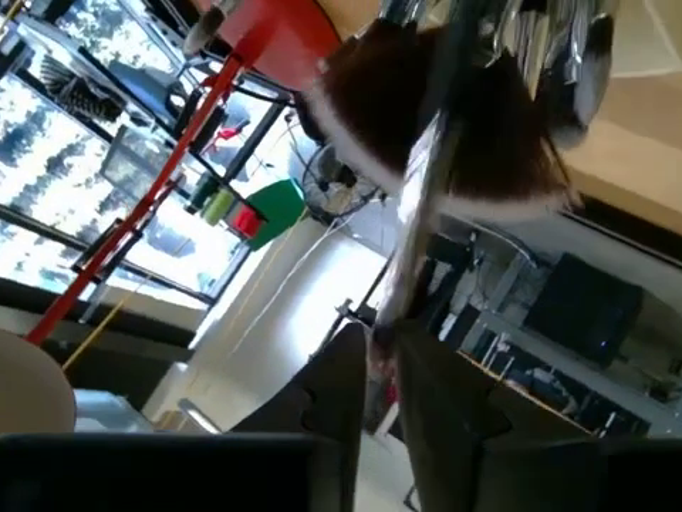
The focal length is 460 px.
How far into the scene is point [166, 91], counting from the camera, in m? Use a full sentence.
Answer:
The distance between the lens and point [166, 91] is 2.749 m.
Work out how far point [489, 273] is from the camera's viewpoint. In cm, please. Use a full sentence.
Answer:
The camera sees point [489, 273] at a depth of 351.3 cm.
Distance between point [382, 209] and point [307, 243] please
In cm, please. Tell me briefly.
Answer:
Straight-line distance, point [382, 209] to point [307, 243]: 134.5 cm.
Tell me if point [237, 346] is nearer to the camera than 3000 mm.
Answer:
No.
